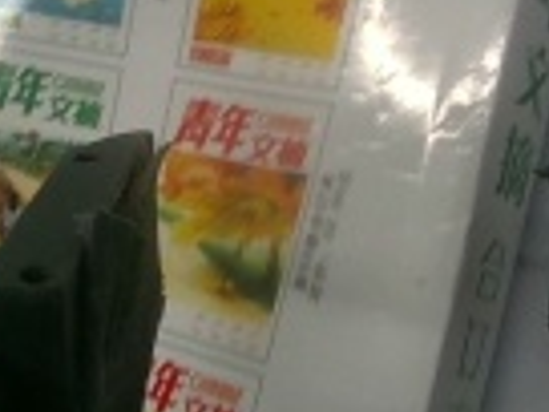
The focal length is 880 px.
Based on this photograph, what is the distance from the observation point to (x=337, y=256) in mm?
97

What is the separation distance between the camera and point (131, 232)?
0.268 ft

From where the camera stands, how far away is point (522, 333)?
11.6cm

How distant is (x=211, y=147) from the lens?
0.106 metres

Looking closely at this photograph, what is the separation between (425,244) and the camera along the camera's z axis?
0.092 m

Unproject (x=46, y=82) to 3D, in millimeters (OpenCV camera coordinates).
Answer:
(-32, -17, 123)

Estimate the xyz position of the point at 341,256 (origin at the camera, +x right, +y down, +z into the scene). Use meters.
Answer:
(0.007, 0.005, 0.096)

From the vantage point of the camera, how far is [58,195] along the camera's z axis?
81 millimetres

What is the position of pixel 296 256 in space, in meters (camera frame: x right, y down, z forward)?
(0.003, 0.005, 0.099)

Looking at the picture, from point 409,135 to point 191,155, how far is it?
0.095ft

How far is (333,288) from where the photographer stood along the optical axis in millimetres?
97

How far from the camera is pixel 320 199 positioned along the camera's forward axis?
0.098 meters

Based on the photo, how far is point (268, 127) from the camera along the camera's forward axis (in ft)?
0.333
